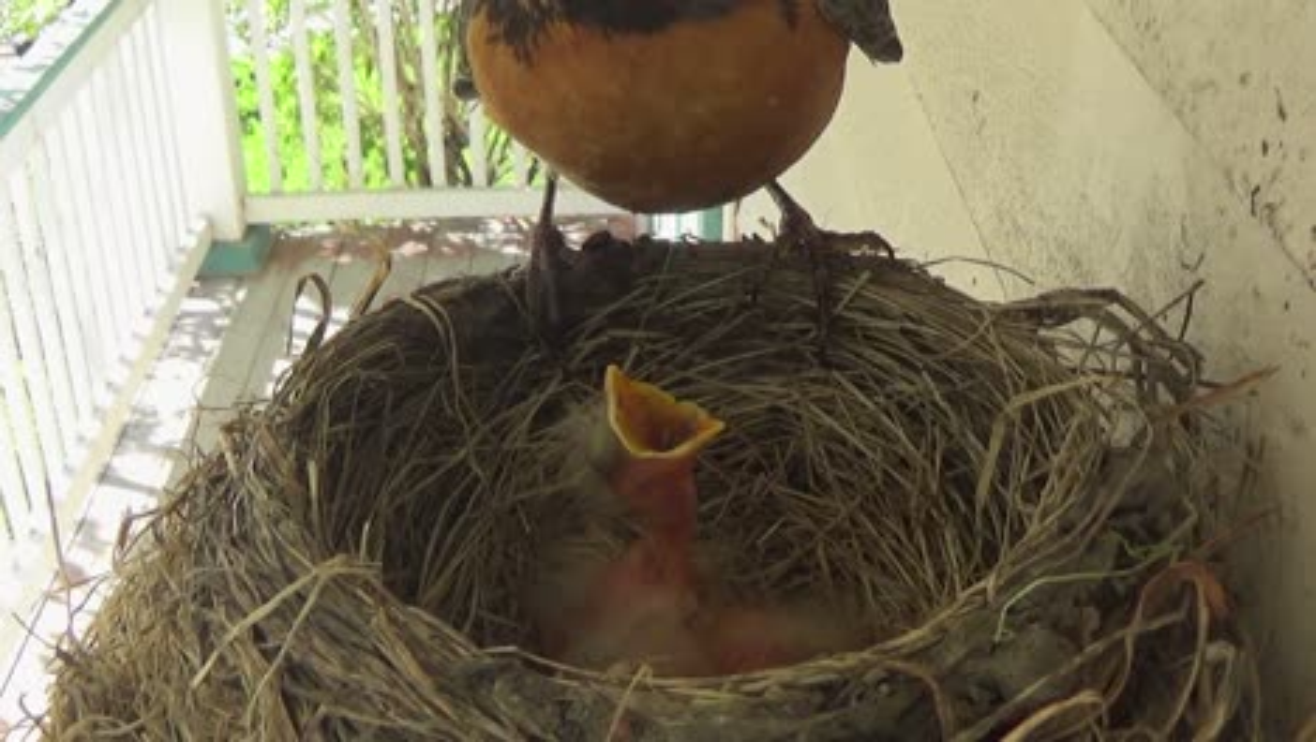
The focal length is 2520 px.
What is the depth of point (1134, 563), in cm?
31.3
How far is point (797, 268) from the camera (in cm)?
40.4
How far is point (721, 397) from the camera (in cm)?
41.7
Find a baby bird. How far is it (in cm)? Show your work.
Location: (659, 557)
Edges: (580, 420), (732, 673)
Size in the image = sqrt((732 - 580)^2 + (673 - 420)^2) = 295 px
Actual size: about 4.5 cm
Distance = focal length * actual size / size in the image = 2520 * 4.5 / 295 = 38.4 cm
